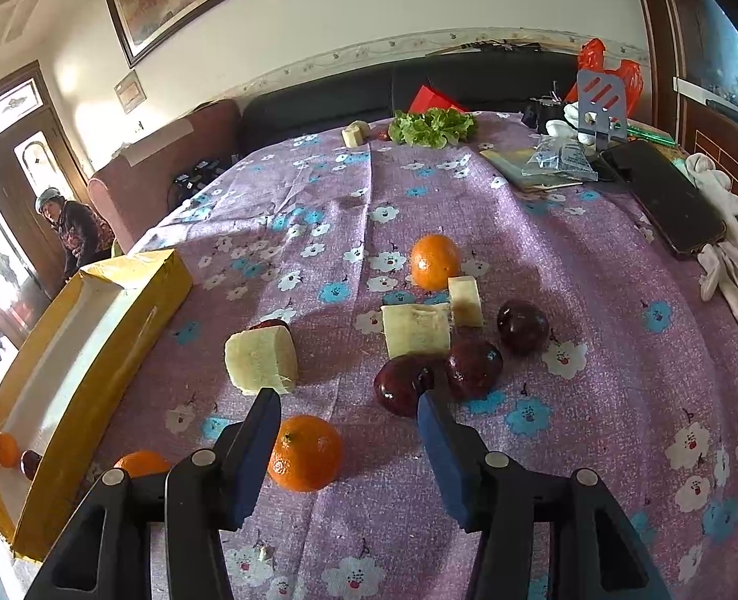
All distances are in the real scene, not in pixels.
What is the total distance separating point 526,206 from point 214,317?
272 mm

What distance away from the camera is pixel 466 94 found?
1.092 meters

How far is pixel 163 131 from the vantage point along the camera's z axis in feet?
3.730

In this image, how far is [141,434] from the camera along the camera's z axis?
0.165 metres

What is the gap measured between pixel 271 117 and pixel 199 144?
1.297 feet

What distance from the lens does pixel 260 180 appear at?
47.6 cm

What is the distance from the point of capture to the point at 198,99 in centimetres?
155.9

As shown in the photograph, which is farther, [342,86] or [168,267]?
[342,86]

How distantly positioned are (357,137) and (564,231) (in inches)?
14.77

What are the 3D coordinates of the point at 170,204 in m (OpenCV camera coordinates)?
(-0.904, -0.452, 1.228)

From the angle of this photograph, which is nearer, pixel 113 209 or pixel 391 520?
pixel 391 520

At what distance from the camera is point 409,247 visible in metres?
0.243

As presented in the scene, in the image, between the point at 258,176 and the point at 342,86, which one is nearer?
the point at 258,176

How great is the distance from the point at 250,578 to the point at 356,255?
0.734ft

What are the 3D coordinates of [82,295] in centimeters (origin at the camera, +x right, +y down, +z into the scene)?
(-39.3, -1.2, 31.2)

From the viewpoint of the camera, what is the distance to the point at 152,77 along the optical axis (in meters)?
1.439

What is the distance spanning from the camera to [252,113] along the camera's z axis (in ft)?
4.584
